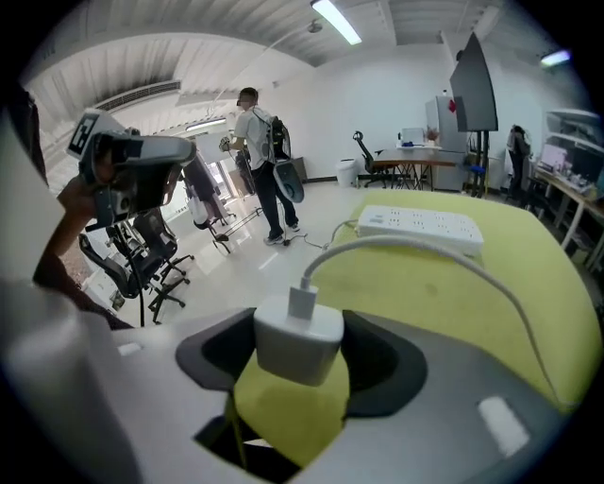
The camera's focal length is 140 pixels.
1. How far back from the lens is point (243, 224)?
The camera is separated from point (243, 224) by 254 centimetres.
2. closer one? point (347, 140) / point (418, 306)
Of the two, point (347, 140) and point (418, 306), the one nearest the camera is point (418, 306).
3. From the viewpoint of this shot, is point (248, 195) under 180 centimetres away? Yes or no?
No
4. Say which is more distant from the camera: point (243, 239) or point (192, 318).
Of point (243, 239) and point (192, 318), the camera is farther from point (243, 239).
